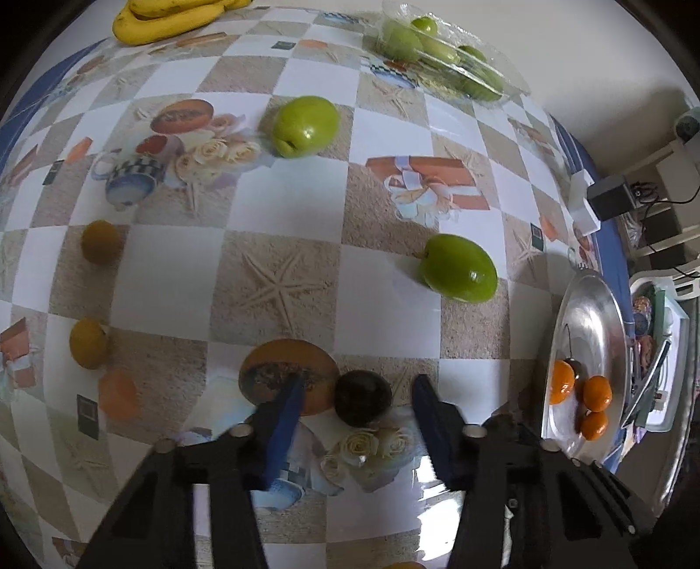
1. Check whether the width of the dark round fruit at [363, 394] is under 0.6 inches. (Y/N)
N.
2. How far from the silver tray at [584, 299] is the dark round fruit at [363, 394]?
10.4 inches.
